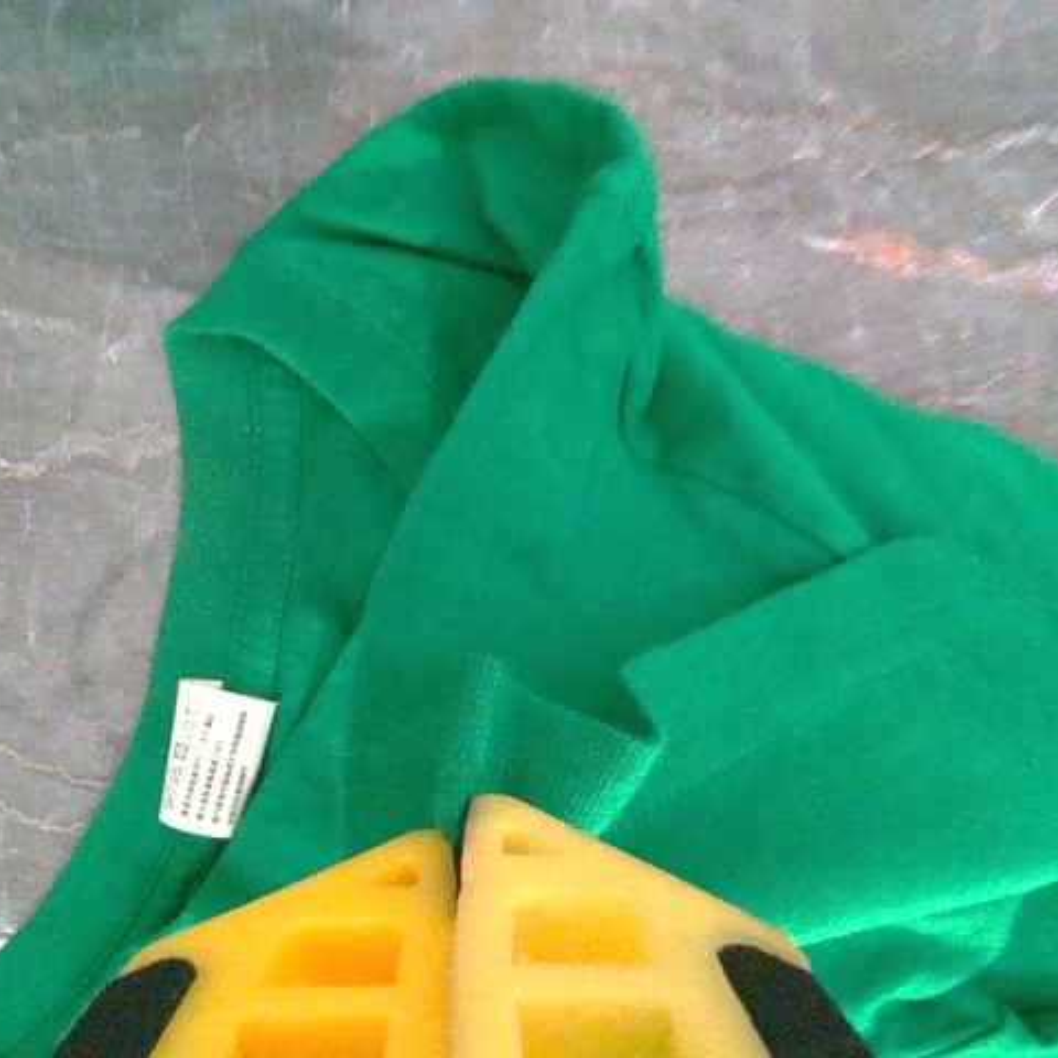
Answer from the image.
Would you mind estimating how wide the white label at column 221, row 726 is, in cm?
about 1.9 cm
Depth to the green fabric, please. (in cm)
about 17.9 cm
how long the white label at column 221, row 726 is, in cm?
about 3.0 cm
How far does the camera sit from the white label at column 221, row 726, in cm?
about 18.3 cm
